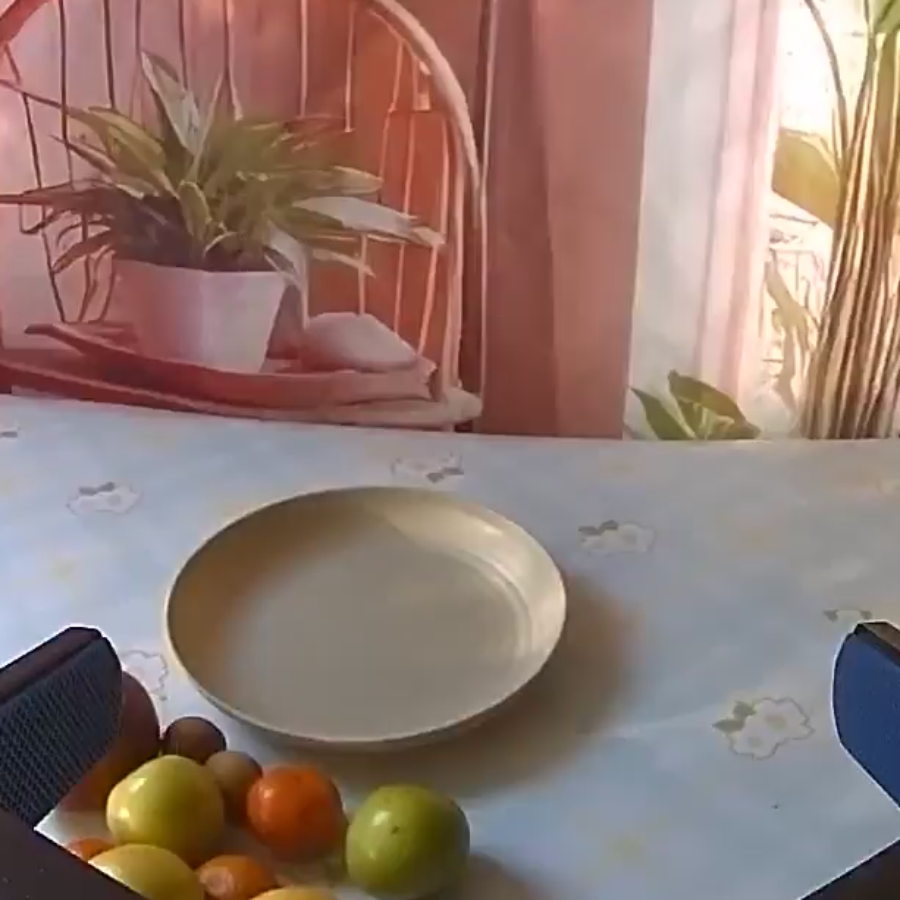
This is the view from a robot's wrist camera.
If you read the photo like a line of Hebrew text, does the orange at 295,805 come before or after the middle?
After
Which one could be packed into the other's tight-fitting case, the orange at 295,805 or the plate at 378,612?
The orange
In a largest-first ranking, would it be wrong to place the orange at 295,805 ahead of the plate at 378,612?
Yes
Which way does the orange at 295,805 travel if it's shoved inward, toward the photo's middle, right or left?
Right
